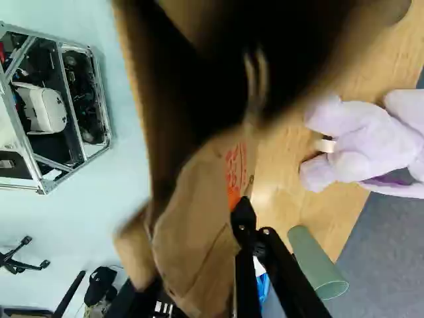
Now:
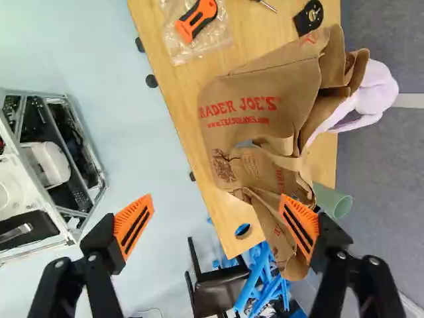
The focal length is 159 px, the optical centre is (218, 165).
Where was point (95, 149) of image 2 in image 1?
[109, 108]
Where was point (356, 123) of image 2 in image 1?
[401, 189]
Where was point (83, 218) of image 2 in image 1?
[66, 172]
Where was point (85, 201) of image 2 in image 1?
[77, 155]
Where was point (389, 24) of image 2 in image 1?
out of view
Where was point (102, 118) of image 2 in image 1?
[123, 79]
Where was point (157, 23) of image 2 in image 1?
out of view
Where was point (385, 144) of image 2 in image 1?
out of view
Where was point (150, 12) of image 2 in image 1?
out of view
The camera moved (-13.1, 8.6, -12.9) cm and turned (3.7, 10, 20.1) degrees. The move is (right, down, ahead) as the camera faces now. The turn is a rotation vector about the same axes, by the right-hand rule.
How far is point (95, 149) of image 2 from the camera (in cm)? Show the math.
In image 1: (109, 108)
Lens distortion: small
Corrected for the turn = (109, 108) rotated by (-3.7, -10, -20.1) degrees = (51, 163)
Shift in x = 51 − 95 = -44 px
Pixels from centre = 51 − 218 = -167 px
Depth = (focal length × move right − pixels from centre × move ahead) / shift = (159 × (-13.1) − (-167) × (-12.9)) / (-44) = (-2082.9 − 2154.3) / (-44) = -4237.2 / (-44) = 96.3 cm
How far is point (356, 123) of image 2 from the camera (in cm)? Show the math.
In image 1: (401, 189)
Lens distortion: too large to triangulate
Depth by eye ≈ 49.7 cm
